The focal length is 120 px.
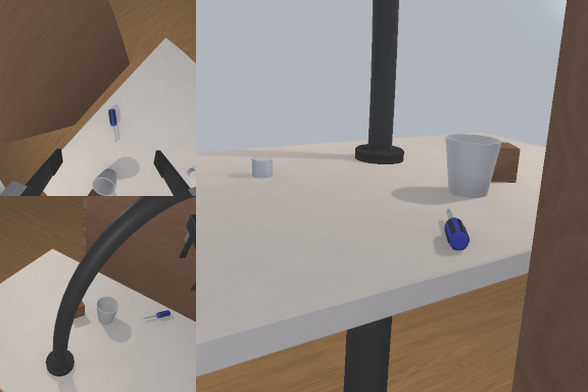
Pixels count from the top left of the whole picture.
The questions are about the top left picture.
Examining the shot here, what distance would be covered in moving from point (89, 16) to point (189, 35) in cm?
138.7

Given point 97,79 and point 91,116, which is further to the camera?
point 91,116

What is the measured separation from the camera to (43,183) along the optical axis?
79mm

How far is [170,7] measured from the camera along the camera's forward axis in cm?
113.8

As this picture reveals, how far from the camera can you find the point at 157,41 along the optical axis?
47.43 inches

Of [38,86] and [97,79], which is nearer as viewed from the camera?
[38,86]

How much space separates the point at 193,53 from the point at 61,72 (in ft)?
4.72

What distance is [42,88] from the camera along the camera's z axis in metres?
0.58

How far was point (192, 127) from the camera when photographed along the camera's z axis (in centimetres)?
30.7

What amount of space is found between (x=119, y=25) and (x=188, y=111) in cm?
145.3

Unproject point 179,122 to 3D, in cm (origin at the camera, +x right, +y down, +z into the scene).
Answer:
(26.7, 7.7, 32.6)

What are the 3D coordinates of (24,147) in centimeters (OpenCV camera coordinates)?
(-142.4, 90.7, 187.4)

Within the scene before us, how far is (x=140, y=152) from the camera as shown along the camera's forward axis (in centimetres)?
36.4

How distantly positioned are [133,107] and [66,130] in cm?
133.8

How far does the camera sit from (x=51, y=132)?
1.63 m

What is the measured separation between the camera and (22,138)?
73.8cm

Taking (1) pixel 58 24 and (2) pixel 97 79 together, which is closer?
(1) pixel 58 24
